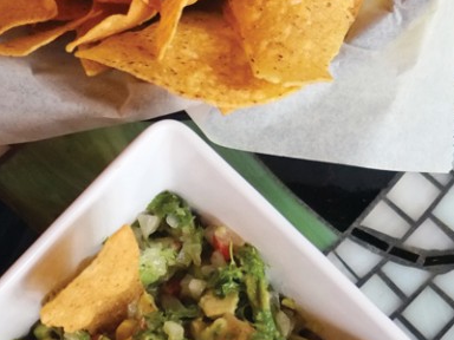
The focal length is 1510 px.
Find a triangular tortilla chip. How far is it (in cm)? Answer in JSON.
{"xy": [98, 288], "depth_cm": 61.3}
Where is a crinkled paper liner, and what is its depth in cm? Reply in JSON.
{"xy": [50, 91], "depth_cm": 67.5}
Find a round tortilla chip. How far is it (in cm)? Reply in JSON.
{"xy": [189, 63], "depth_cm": 64.5}
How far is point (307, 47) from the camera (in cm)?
63.6
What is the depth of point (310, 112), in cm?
68.4
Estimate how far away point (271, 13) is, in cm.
64.3
